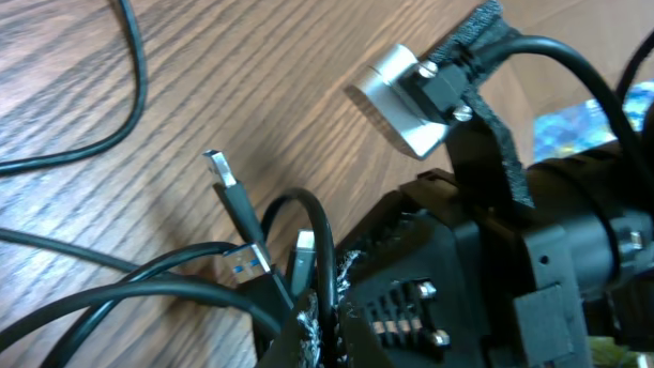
the point at (565, 39) vs the point at (363, 92), which is further away
a. the point at (363, 92)
b. the point at (565, 39)
b

Looking at this photo, what's the depth of the point at (294, 24)?
a. 0.476 m
b. 0.270 m
c. 0.153 m
b

What's the spatial distance between the point at (258, 144) and the point at (294, 24)?
a. 0.060 m
b. 0.115 m
b

Work out which of the point at (258, 144) and the point at (131, 182) is closer to the camera.
a. the point at (258, 144)
b. the point at (131, 182)
b

What's the z-distance of the point at (535, 262) from the camera?
a. 0.065 m
b. 0.103 m
b

distance from camera to the point at (441, 302)?
a. 0.057 m
b. 0.123 m
c. 0.083 m
b

